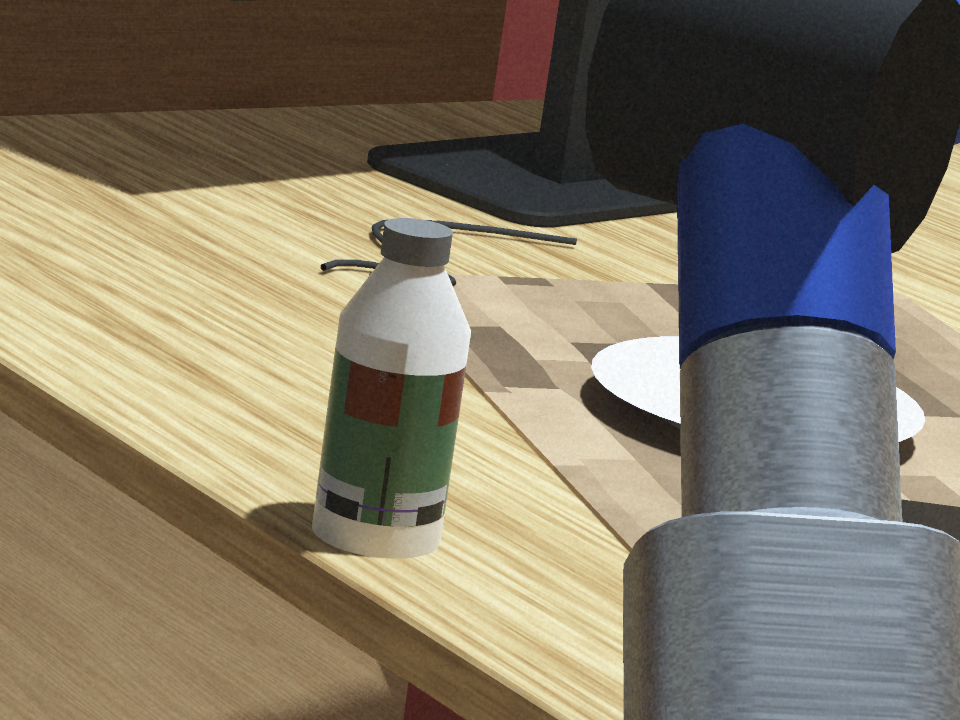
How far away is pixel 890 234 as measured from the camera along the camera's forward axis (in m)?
0.679

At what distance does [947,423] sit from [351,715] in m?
1.851

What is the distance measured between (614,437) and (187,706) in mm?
1908

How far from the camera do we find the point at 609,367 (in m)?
1.544

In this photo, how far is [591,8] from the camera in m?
1.919

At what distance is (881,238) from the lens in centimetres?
67.2

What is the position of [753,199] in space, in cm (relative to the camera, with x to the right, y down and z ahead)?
(6.2, -3.6, 66.3)

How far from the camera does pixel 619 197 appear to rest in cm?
193.8

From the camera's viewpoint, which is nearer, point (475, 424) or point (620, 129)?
point (620, 129)

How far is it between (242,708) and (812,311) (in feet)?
8.958

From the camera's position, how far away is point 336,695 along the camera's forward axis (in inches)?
133.83

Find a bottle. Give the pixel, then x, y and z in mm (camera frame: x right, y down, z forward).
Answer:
(394, 401), at (-37, 18, 1262)

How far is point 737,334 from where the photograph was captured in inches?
25.68

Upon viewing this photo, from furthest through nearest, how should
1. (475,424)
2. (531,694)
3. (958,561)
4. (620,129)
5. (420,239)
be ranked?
(475,424)
(420,239)
(531,694)
(620,129)
(958,561)

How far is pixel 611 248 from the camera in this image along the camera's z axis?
1.848m

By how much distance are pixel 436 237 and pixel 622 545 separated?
7.12 inches

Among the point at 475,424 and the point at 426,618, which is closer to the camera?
the point at 426,618

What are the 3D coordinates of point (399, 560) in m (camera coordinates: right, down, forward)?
(-0.035, 0.088, 1.284)
